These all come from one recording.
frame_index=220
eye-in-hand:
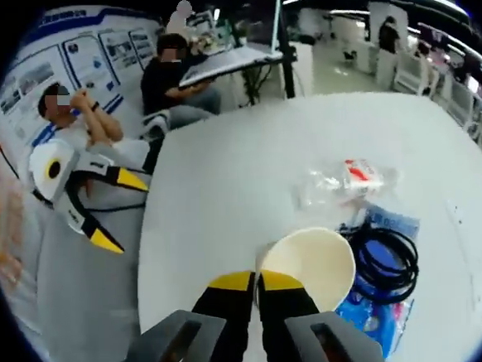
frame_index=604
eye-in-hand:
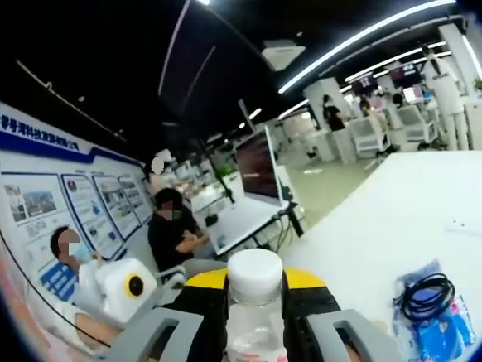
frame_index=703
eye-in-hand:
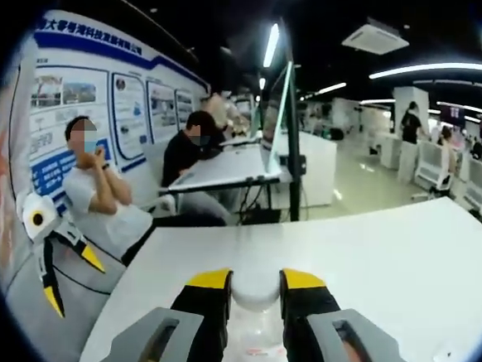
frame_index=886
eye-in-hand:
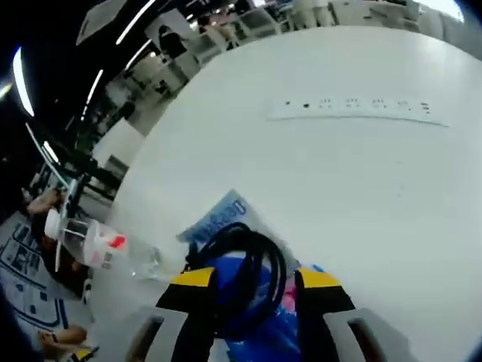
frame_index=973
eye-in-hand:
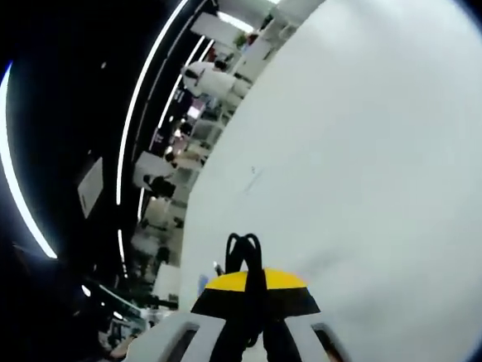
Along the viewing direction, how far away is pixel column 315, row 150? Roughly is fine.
26 cm
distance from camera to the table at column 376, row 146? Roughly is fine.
16 cm
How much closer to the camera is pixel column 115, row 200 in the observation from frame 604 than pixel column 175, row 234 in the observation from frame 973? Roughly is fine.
243 cm
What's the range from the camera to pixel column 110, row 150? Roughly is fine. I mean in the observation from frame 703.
147 cm
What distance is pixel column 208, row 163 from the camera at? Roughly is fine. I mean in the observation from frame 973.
100 cm
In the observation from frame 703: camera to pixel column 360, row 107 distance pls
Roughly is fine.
377 cm
